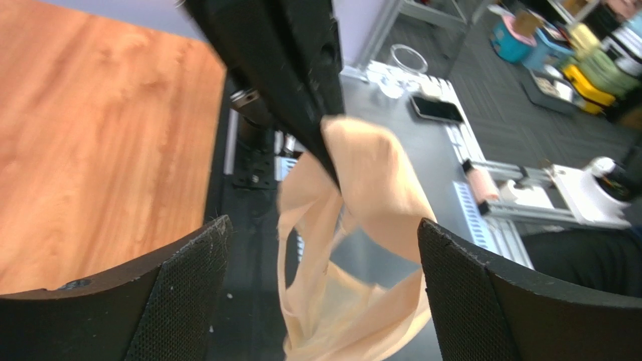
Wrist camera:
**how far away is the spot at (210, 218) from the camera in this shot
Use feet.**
Measured from the camera, the spot at (210, 218) is 1.6 ft away.

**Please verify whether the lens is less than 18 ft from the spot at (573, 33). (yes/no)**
yes

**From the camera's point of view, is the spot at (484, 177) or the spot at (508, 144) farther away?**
When the spot at (508, 144) and the spot at (484, 177) are compared by camera distance, the farther is the spot at (508, 144).

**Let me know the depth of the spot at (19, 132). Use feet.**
Measured from the camera, the spot at (19, 132) is 1.5 ft away.

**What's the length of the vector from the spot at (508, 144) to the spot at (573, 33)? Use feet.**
The distance from the spot at (508, 144) to the spot at (573, 33) is 6.8 ft.

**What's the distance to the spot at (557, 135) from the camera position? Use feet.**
From where the picture was taken, the spot at (557, 135) is about 9.3 ft away.

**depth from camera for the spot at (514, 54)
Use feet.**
The spot at (514, 54) appears at a camera distance of 11.0 ft.

